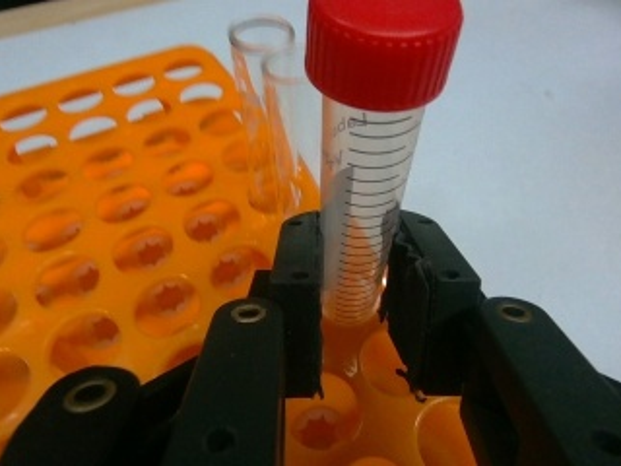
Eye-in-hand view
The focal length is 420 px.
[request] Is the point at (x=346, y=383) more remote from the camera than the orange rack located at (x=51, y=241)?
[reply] No.
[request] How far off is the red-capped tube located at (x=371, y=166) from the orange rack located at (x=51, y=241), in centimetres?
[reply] About 11.7 cm.
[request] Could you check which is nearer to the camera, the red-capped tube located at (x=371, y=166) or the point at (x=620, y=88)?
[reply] The red-capped tube located at (x=371, y=166).
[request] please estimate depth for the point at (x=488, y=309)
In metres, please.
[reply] About 0.071 m.
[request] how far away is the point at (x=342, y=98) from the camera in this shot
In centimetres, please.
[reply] About 5.1 cm.
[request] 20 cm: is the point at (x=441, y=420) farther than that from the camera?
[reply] No.
